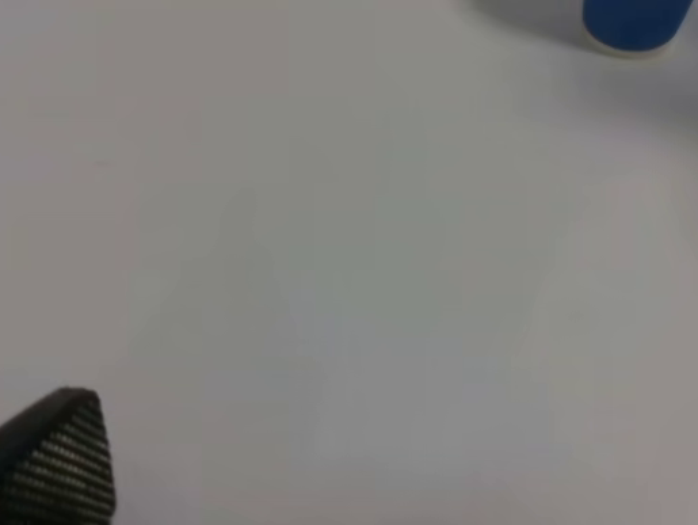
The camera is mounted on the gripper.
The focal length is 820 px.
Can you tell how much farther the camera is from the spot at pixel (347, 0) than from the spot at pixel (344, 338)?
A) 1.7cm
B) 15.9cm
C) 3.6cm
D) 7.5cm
B
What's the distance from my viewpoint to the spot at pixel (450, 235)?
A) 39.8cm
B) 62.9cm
A
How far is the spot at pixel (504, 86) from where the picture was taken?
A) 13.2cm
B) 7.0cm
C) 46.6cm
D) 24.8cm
C
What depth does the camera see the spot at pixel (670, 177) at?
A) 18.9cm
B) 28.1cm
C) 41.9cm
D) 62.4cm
C
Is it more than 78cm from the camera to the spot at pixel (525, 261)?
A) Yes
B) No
B
